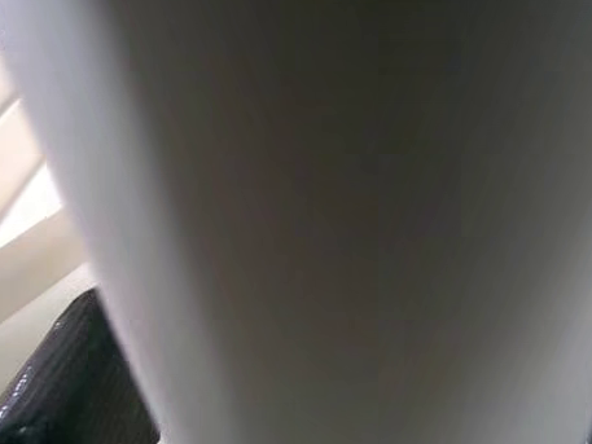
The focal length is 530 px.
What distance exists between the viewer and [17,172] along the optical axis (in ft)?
0.80

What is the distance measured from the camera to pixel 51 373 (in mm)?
62

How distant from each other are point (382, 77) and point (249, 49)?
0.43 inches

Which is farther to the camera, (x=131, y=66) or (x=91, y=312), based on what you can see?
(x=91, y=312)

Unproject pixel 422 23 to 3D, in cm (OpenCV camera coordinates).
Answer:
(1.0, -1.5, 4.0)

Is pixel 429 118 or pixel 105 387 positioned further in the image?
pixel 105 387

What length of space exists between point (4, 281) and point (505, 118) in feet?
0.64

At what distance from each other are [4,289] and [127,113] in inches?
6.86

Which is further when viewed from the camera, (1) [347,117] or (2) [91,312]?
(2) [91,312]

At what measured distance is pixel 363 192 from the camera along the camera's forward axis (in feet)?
0.15

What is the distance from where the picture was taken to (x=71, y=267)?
20.8 centimetres

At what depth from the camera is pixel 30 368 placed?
0.06 metres

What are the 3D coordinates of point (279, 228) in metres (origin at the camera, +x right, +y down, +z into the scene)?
(-0.002, 0.001, 0.048)

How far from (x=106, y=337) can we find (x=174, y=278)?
20mm

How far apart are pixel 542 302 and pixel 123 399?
0.05m

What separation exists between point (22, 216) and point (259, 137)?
215 mm

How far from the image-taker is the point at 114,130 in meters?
0.05

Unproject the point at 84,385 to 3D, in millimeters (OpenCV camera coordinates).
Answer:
(-25, 20, 63)

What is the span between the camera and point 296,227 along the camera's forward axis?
48mm

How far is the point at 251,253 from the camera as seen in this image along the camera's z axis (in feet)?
0.16

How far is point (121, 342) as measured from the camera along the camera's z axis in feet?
0.22
